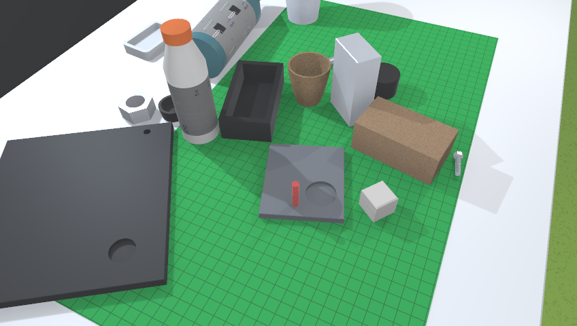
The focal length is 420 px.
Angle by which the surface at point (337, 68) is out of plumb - 0 deg
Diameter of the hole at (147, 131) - 0.9 cm
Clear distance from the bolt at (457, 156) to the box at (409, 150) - 0.4 cm
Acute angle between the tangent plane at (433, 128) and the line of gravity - 90 deg
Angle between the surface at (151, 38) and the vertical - 90 deg
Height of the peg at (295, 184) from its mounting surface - 3.5 cm
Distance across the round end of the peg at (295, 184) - 0.7 cm
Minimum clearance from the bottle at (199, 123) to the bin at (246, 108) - 0.6 cm
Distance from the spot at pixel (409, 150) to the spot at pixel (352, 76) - 10.7 cm
